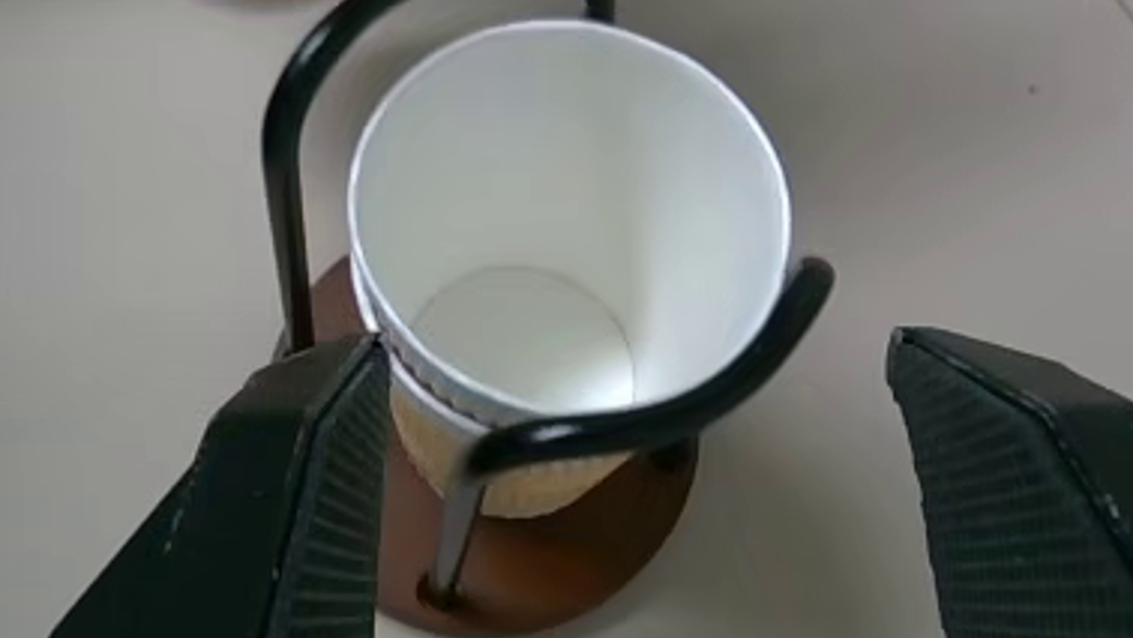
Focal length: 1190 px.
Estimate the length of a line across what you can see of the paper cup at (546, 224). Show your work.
True span ~ 7.6 cm
Edge pixels: (360, 298), (764, 140)
Apparent span = sqrt((764 - 360)**2 + (298 - 140)**2) = 434 px
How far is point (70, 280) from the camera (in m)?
0.302
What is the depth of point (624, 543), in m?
0.280
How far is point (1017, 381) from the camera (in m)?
0.085
